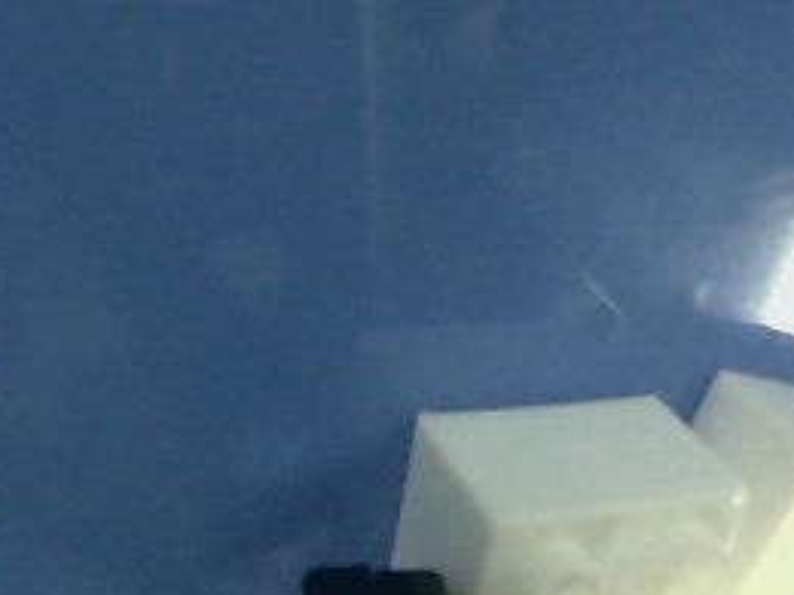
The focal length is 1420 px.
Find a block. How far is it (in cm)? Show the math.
Pixel: (575, 526)
Edges: (397, 538), (731, 573)
Size in pixels = √((731 - 397)² + (573 - 538)²) = 336 px
Real size ≈ 3.6 cm
Depth = focal length × real size / size in pixels = 1420 × 3.6 / 336 = 15.2 cm
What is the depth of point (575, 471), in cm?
15.1
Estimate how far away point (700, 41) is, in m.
0.153
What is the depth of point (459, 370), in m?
0.161
